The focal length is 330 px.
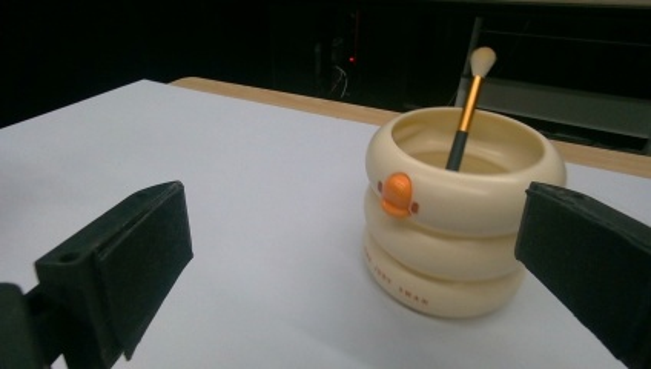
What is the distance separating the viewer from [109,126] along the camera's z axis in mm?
444

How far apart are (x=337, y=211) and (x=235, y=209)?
8.9 centimetres

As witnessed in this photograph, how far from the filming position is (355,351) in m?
0.187

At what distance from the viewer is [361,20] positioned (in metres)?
1.807

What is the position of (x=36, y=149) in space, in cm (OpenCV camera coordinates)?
(-34.4, -4.1, 39.5)

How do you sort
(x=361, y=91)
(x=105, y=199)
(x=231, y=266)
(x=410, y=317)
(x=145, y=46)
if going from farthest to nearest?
(x=361, y=91), (x=145, y=46), (x=105, y=199), (x=231, y=266), (x=410, y=317)

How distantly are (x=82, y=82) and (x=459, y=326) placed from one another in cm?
137.0

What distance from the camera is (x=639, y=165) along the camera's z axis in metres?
0.370

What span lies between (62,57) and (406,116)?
128.1cm

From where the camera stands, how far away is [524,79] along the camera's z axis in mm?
1434

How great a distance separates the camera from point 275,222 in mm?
279

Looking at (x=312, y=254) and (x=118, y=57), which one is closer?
(x=312, y=254)

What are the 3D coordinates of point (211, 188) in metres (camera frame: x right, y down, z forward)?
(-0.110, 0.004, 0.322)

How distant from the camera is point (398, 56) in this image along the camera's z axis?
5.246ft

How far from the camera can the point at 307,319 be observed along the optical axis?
20.4 centimetres

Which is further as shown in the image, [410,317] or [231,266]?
[231,266]

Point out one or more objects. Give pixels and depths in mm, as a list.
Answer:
- small brush (467, 100): 202 mm
- cup (462, 208): 148 mm

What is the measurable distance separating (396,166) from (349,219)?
0.123 meters
